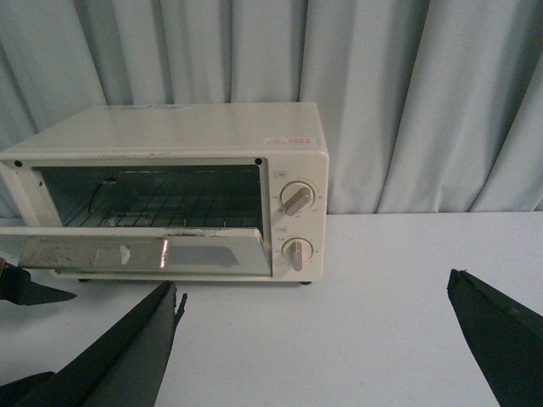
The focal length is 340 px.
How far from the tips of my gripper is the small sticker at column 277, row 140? Estimated at 10.5 in.
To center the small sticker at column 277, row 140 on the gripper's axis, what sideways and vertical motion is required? It's 0.1 in left and 1.8 in down in the gripper's frame.
